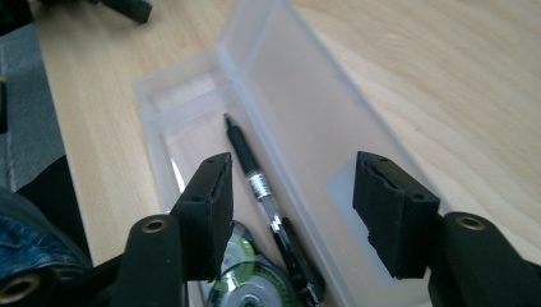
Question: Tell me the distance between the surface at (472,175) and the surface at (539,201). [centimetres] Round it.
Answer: Roughly 4 centimetres.

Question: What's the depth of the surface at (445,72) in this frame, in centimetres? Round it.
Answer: Estimated at 21 centimetres.

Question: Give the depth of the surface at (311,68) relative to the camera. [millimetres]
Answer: The camera is 227 millimetres from the surface at (311,68).

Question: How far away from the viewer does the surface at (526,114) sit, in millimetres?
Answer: I'd say 188 millimetres.

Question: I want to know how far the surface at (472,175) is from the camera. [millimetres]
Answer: Around 174 millimetres.

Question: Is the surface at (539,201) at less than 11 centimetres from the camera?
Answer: No

